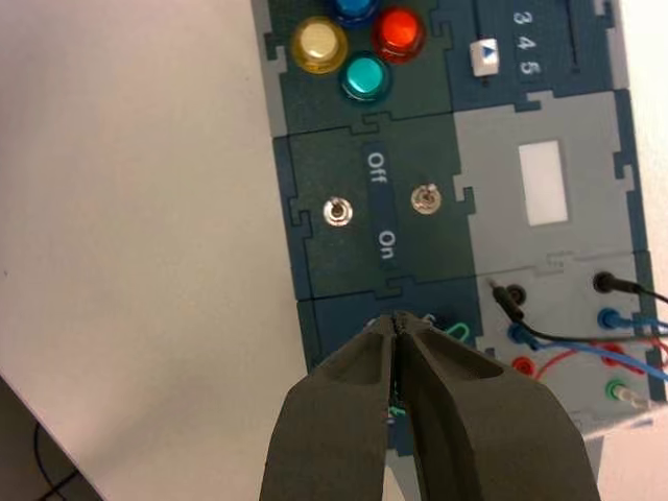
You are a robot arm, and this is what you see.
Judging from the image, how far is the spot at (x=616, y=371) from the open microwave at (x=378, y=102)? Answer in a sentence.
I don't see the open microwave anywhere in the frame.

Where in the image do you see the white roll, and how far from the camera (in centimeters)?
I can't answer that: there isn't a white roll in the photo.

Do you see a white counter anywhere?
Yes

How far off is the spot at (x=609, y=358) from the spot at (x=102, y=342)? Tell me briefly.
Around 37.0 centimetres.

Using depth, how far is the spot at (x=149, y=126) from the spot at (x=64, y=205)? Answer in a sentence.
The distance is about 9.3 centimetres.

